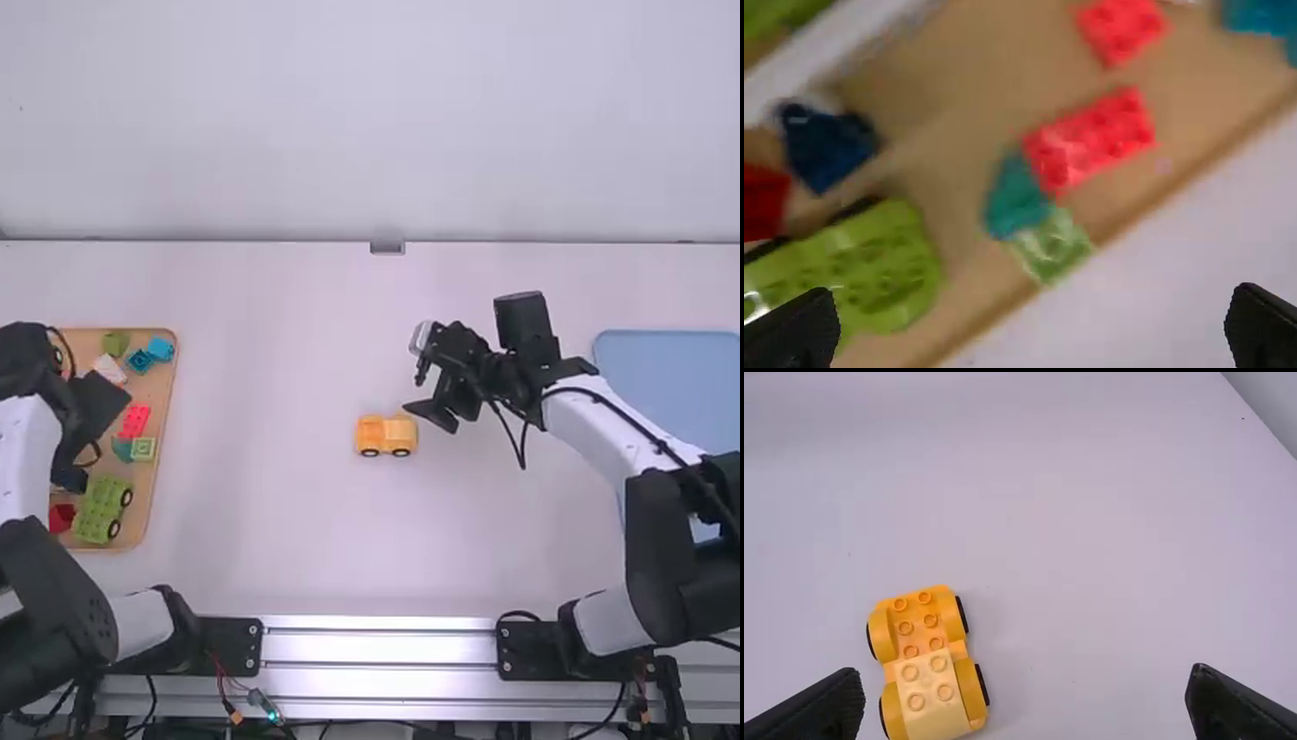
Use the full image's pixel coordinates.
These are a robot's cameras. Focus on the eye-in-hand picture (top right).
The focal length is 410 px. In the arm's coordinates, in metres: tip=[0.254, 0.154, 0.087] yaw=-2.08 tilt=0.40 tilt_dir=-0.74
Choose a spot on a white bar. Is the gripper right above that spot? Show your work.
White bar: at (837, 33)
Where the gripper would land: (1013, 221)
Error right in the image ≈ -0.070 m
Error up in the image ≈ 0.081 m
Image right, in the arm's axes = (cos(yaw), sin(yaw)) = (cos(-2.08), sin(-2.08)) = (-0.487, -0.873)
Image up, in the arm's axes = (-sin(yaw), cos(yaw)) = (0.873, -0.487)
Move = error right * image right + error up * image up = -0.070 * (-0.487, -0.873) + 0.081 * (0.873, -0.487) = (0.105, 0.022) m
Goal = tip + move = (0.254, 0.154) + (0.105, 0.022) = (0.359, 0.176) m
Distance to move = sqrt(0.105^2 + 0.022^2) = 0.107 m
Lined up (within 0.02 m)? 0.107 >= 0.02, so no
